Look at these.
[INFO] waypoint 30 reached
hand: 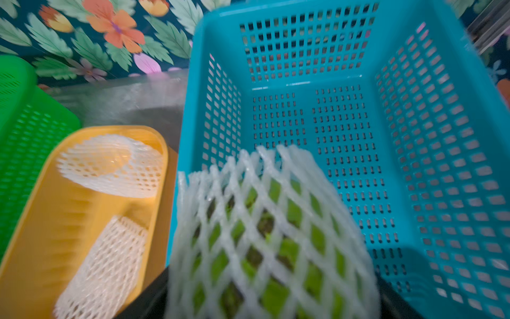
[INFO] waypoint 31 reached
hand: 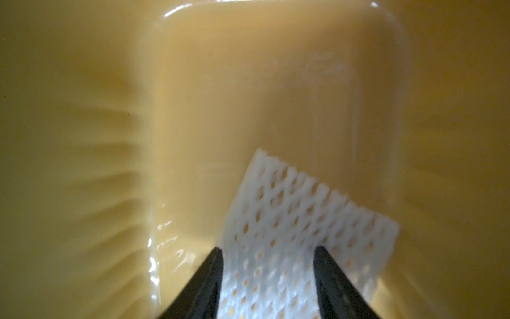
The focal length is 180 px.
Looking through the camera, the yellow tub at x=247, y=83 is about 9.4 cm away.
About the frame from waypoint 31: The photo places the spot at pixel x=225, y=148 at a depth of 10.1 cm.
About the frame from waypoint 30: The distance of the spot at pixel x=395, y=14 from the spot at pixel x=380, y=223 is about 23.3 cm.
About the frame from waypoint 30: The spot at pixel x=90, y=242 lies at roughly 24.8 cm from the camera.
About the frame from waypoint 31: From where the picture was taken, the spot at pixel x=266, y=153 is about 9.8 cm away.
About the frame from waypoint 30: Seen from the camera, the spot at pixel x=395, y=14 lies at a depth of 21.1 cm.
